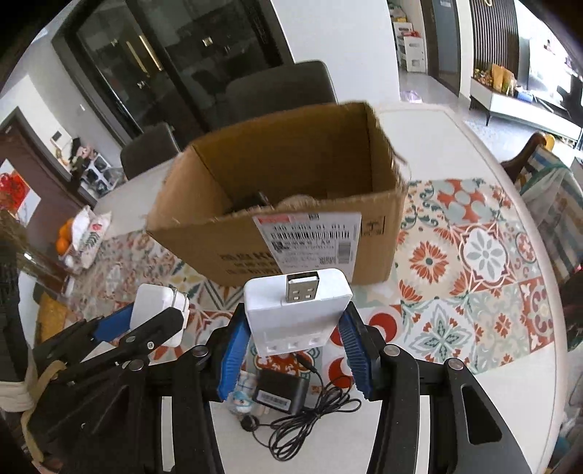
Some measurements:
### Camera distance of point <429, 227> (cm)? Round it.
27 cm

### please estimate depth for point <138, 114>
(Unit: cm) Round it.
129 cm

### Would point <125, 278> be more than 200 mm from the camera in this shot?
Yes

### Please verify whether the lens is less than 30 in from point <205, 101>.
No

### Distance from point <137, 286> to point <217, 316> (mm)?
230 mm

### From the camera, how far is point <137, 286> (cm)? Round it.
37 cm

